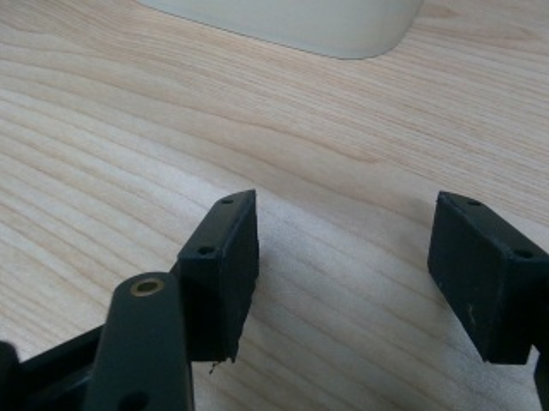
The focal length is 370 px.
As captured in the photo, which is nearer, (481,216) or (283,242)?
(481,216)

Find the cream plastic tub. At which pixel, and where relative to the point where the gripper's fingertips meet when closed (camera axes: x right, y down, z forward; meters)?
(306, 23), offset (-0.007, -0.078, 0.033)

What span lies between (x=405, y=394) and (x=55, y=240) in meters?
0.110

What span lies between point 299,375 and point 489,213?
0.198 feet

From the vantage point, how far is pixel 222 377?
0.314 ft

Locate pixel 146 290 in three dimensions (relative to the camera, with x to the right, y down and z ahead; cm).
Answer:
(-2.2, 1.5, 6.7)

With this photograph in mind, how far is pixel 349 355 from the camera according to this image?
0.312ft

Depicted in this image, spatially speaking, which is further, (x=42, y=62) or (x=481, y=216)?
(x=42, y=62)

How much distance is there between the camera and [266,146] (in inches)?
5.19

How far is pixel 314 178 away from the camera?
4.86 inches

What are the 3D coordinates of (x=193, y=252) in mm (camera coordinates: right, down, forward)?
(-14, 8, 69)

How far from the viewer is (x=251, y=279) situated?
0.094 m

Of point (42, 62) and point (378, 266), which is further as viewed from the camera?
point (42, 62)

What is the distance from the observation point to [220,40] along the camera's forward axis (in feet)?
0.536

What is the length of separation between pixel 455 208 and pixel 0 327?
122 mm

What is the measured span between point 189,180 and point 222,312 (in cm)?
6.7

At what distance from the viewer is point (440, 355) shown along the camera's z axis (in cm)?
9.3

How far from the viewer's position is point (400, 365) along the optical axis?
9.3cm
